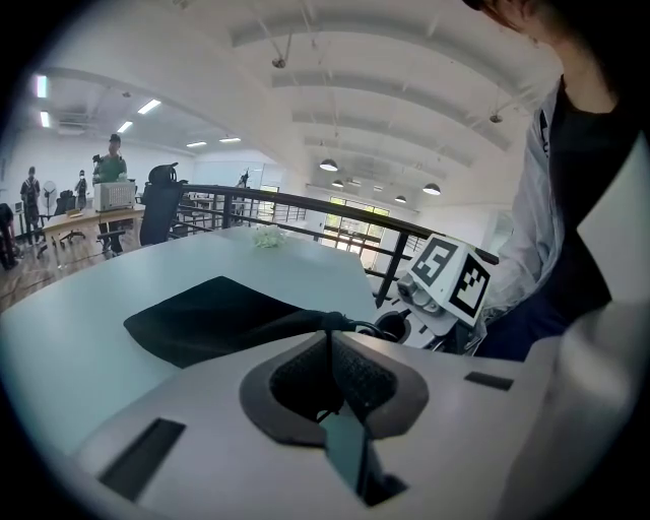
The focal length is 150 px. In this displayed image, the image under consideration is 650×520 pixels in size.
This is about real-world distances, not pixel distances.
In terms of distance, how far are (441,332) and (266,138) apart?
14.562 feet

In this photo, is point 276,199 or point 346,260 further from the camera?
point 276,199

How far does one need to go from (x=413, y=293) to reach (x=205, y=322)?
0.318 m

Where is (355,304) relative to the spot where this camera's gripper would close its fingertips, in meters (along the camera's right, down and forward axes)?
(0.072, 0.067, 0.281)

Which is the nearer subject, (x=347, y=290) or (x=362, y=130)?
(x=347, y=290)

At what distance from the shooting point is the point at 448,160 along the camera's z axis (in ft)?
11.367

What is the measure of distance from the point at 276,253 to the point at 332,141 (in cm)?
539.8

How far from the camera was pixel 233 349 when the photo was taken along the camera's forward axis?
0.179 m

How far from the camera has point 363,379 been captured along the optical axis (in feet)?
0.239

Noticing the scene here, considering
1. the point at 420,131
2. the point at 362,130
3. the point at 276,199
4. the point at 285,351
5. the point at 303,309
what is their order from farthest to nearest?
1. the point at 362,130
2. the point at 420,131
3. the point at 276,199
4. the point at 303,309
5. the point at 285,351

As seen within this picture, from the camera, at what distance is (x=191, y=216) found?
2469mm

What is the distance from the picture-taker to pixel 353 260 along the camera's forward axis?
0.761m

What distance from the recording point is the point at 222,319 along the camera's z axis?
226mm

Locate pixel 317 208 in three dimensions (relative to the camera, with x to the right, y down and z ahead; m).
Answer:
(-0.054, -0.331, 0.986)

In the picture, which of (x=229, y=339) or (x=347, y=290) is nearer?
(x=229, y=339)

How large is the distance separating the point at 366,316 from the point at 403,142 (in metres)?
5.217

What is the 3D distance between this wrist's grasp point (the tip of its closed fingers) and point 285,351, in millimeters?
46

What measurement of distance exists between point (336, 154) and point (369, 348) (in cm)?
632.8

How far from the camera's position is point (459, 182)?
405.2 cm

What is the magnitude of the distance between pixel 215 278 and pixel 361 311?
0.368 meters

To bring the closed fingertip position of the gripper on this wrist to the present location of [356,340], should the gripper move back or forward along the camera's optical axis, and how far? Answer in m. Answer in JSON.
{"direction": "back", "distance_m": 0.020}

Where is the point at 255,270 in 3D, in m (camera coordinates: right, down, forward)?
(-0.211, 0.037, 0.436)

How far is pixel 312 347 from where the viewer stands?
8.6 cm

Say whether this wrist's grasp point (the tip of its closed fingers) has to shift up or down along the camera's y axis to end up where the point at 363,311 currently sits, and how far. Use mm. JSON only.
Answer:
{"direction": "down", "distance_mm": 79}

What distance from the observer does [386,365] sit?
0.205ft

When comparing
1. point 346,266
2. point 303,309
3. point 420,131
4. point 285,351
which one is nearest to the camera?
point 285,351

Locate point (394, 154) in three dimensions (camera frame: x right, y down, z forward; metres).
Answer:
(2.263, -3.411, 4.220)
